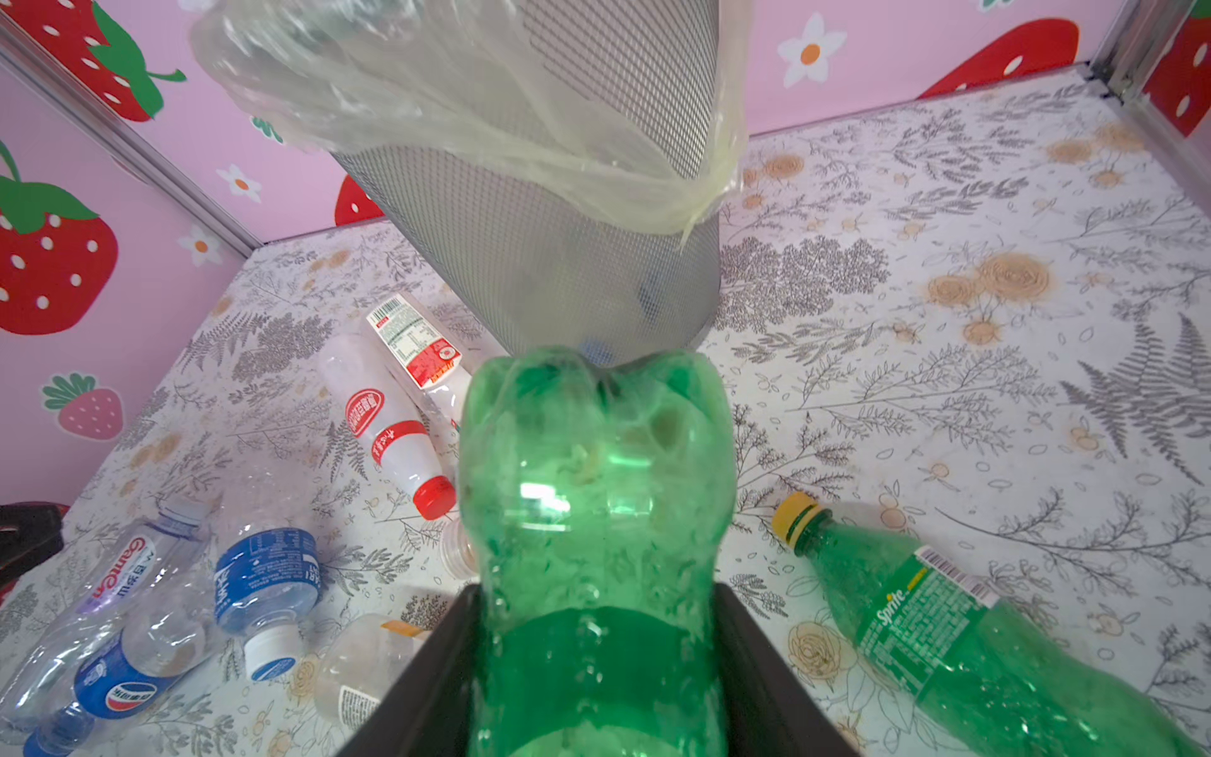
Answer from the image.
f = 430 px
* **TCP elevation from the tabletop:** 8.0 inches
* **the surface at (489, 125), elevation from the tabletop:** 9.4 inches
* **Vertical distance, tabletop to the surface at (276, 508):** 0.0 inches
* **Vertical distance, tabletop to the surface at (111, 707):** 1.5 inches
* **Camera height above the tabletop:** 12.0 inches
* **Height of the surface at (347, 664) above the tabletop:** 2.1 inches
